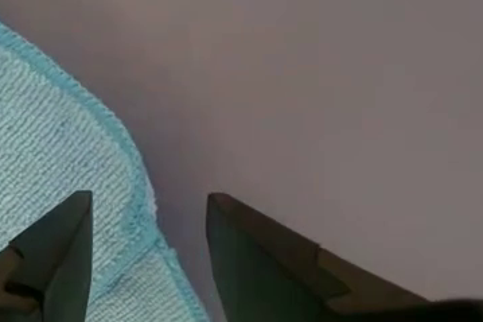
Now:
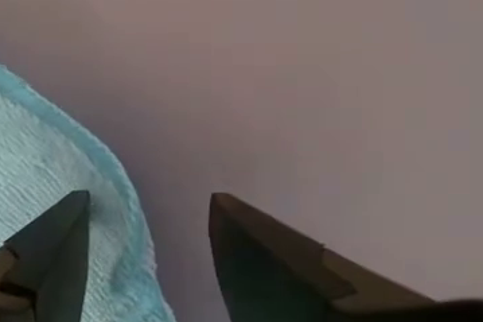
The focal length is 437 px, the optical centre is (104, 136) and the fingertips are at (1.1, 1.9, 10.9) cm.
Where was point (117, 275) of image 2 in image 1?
[124, 216]
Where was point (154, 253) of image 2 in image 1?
[155, 198]
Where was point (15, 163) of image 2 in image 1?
[38, 124]
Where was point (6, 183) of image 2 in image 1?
[30, 140]
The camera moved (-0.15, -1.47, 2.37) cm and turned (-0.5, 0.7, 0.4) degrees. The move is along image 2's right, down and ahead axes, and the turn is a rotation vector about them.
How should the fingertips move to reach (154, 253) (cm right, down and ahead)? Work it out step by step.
Same point in image 1: (155, 198)
Lens distortion: small
With the camera's turn undone = (155, 198) rotated by (0.5, -0.7, -0.4) degrees = (150, 194)
Shift in y = 194 - 253 = -59 px
Pixels from centre = 194 - 136 = 58 px
Depth = (focal length * move down - pixels from centre * move ahead) / shift = (437 * (-1.47) - 58 * 2.37) / (-59) = (-642.39 - 137.46) / (-59) = -779.85 / (-59) = 13.2 cm
Right of the camera = (x - centre x) * depth / focal length = (154 - 104) * 13.2 / 437 = 1.5 cm
Down from the camera = (y - centre y) * depth / focal length = (253 - 136) * 13.2 / 437 = 3.5 cm
Offset = (right, down, depth) - fingertips = (1.5, 3.5, 13.2) - (1.1, 1.9, 10.9) = (0.4, 1.6, 2.3) cm
Would closing now pinch that exact spot? no
